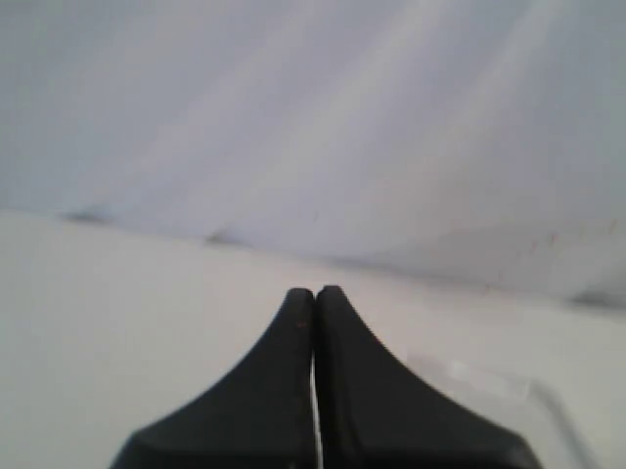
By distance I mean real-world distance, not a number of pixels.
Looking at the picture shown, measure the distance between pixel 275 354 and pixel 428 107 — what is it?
0.61 meters

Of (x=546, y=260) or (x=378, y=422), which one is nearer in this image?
(x=378, y=422)

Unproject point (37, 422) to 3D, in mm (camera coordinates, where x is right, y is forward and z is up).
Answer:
(-213, 378, -163)

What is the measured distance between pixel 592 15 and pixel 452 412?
2.291 ft

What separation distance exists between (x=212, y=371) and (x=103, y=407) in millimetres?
99

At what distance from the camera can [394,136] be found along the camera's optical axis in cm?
66.8

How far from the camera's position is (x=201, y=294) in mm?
588

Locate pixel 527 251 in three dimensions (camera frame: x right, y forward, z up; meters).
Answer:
(0.324, 0.726, -0.058)

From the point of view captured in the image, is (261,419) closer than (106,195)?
Yes

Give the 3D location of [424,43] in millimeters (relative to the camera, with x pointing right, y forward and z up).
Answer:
(147, 628, 220)

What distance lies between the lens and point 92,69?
0.65m

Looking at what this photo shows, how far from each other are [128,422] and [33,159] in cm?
45.9

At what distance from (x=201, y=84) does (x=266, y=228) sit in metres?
0.22

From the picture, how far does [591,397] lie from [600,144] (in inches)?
13.34

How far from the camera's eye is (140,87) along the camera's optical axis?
651 mm

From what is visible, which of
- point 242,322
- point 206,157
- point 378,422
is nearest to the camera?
point 378,422

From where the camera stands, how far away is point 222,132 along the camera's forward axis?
2.198 feet

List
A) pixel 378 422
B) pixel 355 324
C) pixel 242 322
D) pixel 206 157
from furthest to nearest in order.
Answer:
pixel 206 157, pixel 242 322, pixel 355 324, pixel 378 422

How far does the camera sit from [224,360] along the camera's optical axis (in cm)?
48.1

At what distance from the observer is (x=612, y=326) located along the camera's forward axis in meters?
0.69

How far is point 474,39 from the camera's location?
62.6 centimetres

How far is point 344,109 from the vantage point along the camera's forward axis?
25.86 inches
